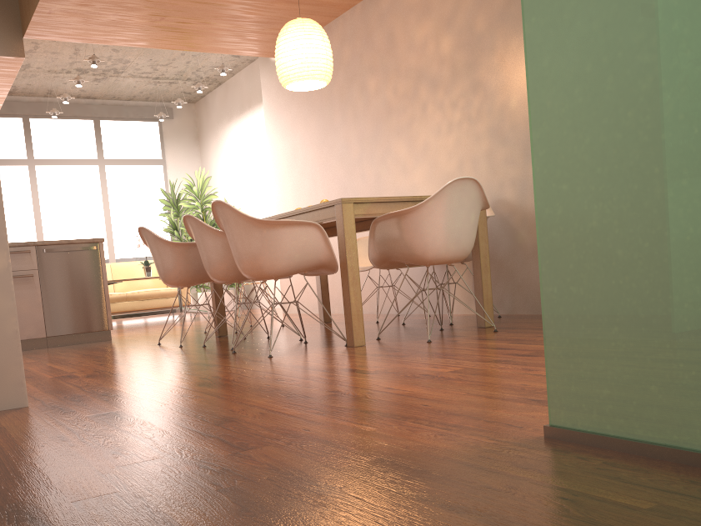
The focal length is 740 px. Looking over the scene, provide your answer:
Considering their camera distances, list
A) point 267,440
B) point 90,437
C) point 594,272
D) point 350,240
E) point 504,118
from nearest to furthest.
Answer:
1. point 594,272
2. point 267,440
3. point 90,437
4. point 350,240
5. point 504,118

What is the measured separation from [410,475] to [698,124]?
82 cm

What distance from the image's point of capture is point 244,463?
1623mm

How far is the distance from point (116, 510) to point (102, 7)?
19.3ft

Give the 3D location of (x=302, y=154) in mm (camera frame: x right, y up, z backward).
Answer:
(-503, 1135, -7903)

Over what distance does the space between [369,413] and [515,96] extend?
3697 mm

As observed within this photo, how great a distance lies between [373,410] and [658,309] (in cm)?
96

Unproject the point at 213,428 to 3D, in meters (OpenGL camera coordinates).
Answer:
(-0.39, -0.47, -2.06)

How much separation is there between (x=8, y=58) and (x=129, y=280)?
8.73 feet

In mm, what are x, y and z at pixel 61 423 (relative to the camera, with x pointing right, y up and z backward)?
(-954, -526, -2367)

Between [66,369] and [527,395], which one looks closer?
[527,395]

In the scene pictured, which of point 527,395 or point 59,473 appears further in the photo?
point 527,395

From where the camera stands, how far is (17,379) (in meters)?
2.79

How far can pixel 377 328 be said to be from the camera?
5.22 m

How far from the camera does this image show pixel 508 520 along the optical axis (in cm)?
113

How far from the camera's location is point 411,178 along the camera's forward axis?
6.33 meters

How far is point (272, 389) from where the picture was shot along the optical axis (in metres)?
2.71

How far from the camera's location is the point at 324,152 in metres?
7.52

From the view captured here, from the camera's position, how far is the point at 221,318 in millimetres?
5305

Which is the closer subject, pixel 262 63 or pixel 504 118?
pixel 504 118

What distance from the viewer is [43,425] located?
235 cm

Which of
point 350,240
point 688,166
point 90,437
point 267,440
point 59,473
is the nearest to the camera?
point 688,166

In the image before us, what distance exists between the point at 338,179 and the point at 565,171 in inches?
229
